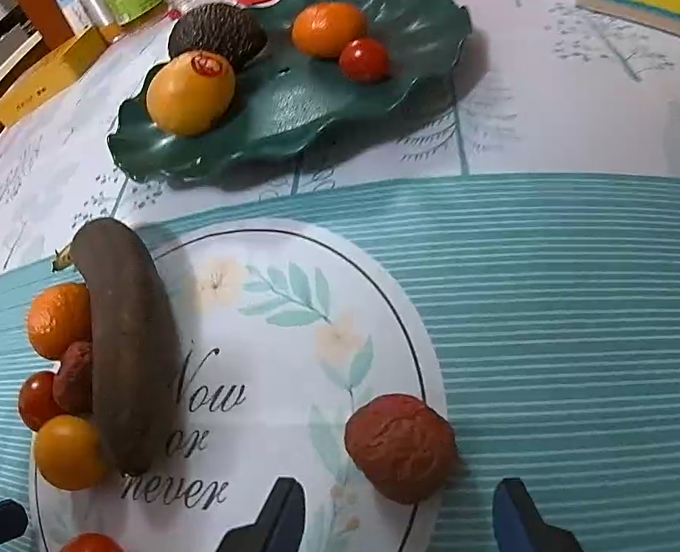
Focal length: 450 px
between the spot at (228, 90) and the spot at (480, 133) which is further from camera Answer: the spot at (228, 90)
Give an estimate of the distance between the spot at (452, 218) and the spot at (643, 432). Answer: 110 mm
Range to the spot at (643, 432)? Answer: 112 mm
The spot at (75, 291) vs the spot at (617, 302): is the first one nearer the camera? (Y/N) Answer: N
What is the Euclidean distance between the spot at (617, 302) and the spot at (228, 90)? Answer: 233 mm
Compute the depth of the spot at (530, 174) in camera coordinates. Answer: 183 mm
does the camera sit more than 90 mm from the spot at (452, 218)
(Y/N) Answer: Y
